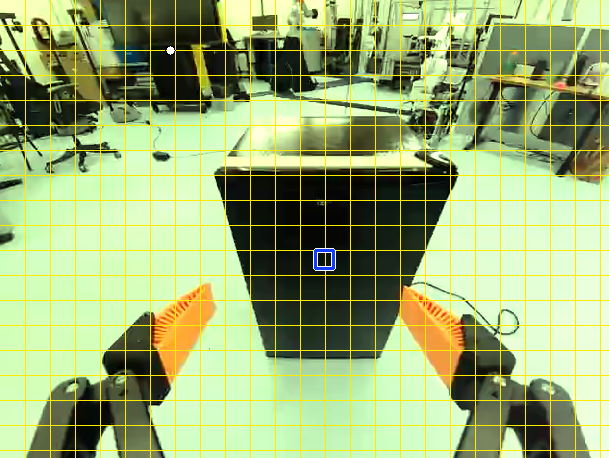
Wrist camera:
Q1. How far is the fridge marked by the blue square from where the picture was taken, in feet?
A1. 1.9 feet.

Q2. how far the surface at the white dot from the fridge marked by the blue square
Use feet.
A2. 15.5 feet.

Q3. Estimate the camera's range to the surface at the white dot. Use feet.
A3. 12.2 feet.

